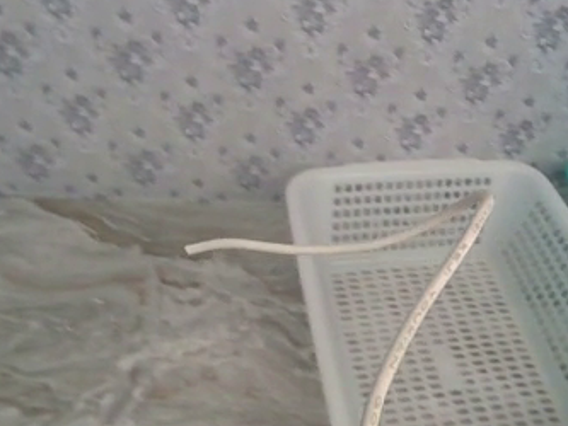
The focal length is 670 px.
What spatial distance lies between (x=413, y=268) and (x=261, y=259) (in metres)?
0.16

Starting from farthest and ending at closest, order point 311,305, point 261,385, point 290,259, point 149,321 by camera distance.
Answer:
point 290,259
point 149,321
point 261,385
point 311,305

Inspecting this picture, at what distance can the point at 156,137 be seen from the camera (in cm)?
72.6

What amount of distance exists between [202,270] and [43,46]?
26.1cm

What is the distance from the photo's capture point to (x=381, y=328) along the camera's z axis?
24.68 inches

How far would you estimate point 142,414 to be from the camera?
562mm

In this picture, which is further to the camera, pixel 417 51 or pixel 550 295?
pixel 417 51

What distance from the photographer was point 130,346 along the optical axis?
0.61 meters

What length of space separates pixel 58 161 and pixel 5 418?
0.968ft

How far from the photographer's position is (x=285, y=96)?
68.9cm

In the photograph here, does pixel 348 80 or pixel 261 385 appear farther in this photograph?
pixel 348 80

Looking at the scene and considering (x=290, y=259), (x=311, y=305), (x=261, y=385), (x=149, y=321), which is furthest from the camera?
(x=290, y=259)

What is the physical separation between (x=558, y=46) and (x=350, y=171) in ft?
0.79

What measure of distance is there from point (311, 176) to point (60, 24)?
0.27m

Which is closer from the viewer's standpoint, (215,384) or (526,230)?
(215,384)

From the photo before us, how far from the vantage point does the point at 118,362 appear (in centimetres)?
60.1

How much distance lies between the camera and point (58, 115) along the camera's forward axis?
0.71 m

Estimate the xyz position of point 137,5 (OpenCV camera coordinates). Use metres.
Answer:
(-0.132, -0.189, 0.631)

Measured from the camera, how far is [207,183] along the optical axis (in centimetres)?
76.8

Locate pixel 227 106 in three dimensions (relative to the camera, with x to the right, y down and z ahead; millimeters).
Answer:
(-56, -109, 699)

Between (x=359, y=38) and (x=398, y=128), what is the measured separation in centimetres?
11.4

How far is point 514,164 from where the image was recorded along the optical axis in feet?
2.18

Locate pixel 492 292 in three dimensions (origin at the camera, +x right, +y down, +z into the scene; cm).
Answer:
(21.3, 8.1, 66.5)
